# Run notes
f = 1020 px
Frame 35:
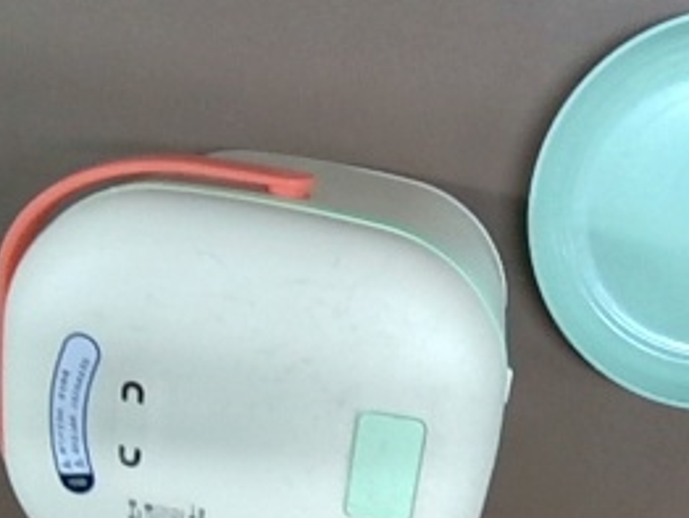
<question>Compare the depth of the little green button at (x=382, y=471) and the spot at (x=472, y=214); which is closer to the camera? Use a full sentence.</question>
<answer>Of the little green button at (x=382, y=471) and the spot at (x=472, y=214), the lower depth value goes to the little green button at (x=382, y=471).</answer>
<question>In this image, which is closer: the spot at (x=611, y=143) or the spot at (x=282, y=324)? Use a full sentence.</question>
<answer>Of the spot at (x=611, y=143) and the spot at (x=282, y=324), the one in front from the camera's view is the spot at (x=282, y=324).</answer>
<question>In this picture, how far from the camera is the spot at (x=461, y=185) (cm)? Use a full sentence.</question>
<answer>The depth of the spot at (x=461, y=185) is 52.6 cm.</answer>
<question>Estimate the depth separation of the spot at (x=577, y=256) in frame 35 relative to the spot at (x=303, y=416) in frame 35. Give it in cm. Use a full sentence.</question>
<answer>Seen from the camera, the spot at (x=577, y=256) in frame 35 lies further off than the spot at (x=303, y=416) in frame 35 by about 14.7 cm.</answer>
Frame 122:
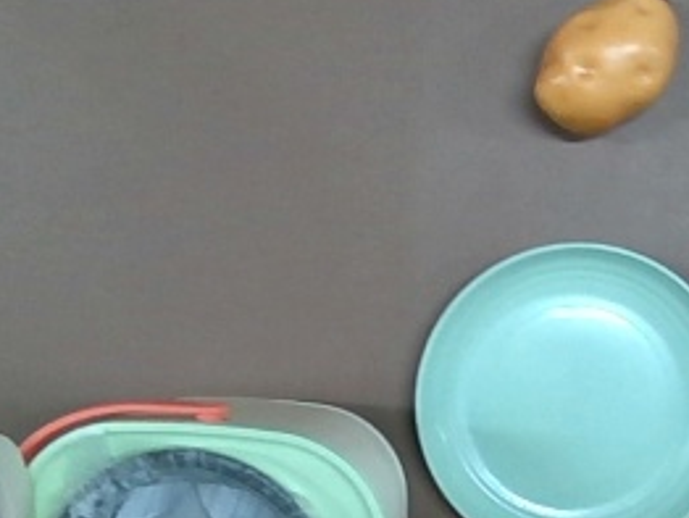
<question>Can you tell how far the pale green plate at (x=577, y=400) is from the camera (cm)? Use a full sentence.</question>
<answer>From the viewpoint of this photo, the pale green plate at (x=577, y=400) is 62.3 cm away.</answer>
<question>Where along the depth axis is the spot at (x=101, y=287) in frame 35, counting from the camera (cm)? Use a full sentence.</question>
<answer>The spot at (x=101, y=287) in frame 35 lies at roughly 37.2 cm from the camera.</answer>
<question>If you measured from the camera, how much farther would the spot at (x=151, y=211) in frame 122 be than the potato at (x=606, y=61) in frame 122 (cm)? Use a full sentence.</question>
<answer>Along the optical axis, the spot at (x=151, y=211) in frame 122 is offset behind the potato at (x=606, y=61) in frame 122 by 9.9 cm.</answer>
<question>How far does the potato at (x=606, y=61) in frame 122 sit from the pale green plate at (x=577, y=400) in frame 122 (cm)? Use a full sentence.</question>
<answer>As the crow flies, the pale green plate at (x=577, y=400) in frame 122 to the potato at (x=606, y=61) in frame 122 is 20.5 cm.</answer>
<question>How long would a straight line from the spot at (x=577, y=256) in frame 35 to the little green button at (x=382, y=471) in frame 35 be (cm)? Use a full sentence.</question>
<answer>The direct distance between the spot at (x=577, y=256) in frame 35 and the little green button at (x=382, y=471) in frame 35 works out to 19.7 cm.</answer>
